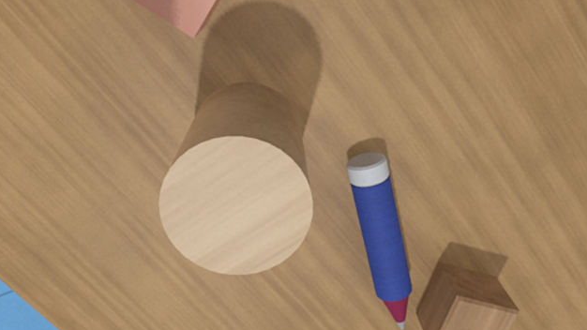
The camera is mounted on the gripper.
In the actual world, the cylinder at [239, 183] is how far from the marker at [381, 232]?
9.7 centimetres.
From this vantage point, how far off is the cube at [465, 304]?
24.2 centimetres.
Which is farther out, pixel [351, 54] or the cylinder at [239, 183]?
Pixel [351, 54].
How long would a straight line from pixel [116, 217] to pixel [445, 231] be?
15.9 centimetres.
Pixel [267, 248] or pixel [48, 321]: which one is farther away from the camera?
Pixel [48, 321].
Tell me the distance between the camera and the marker at [381, 232].
24.3 centimetres.
Where along the depth axis is pixel [116, 217], counting from the camera?
25.6 centimetres.
